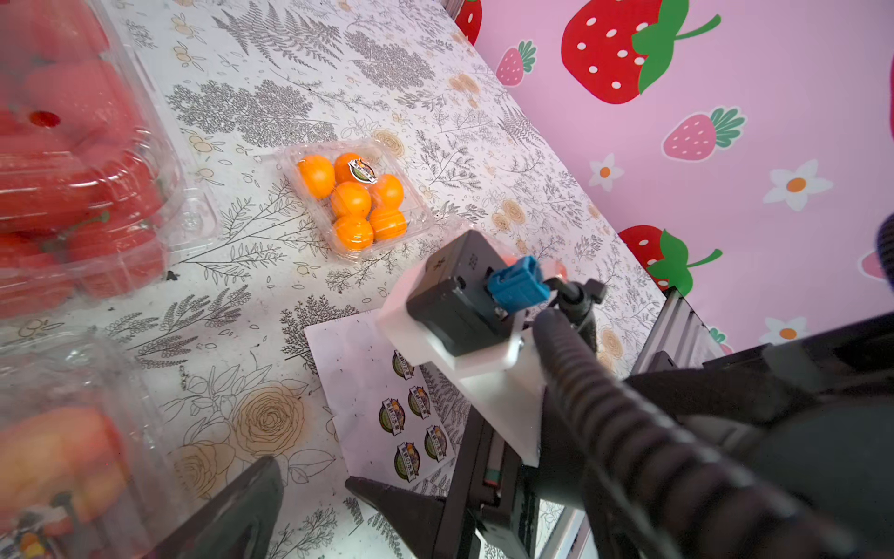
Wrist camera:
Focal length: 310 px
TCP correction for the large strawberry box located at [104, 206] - Left 15.6 cm and up 5.5 cm
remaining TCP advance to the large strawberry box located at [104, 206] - 8.5 cm
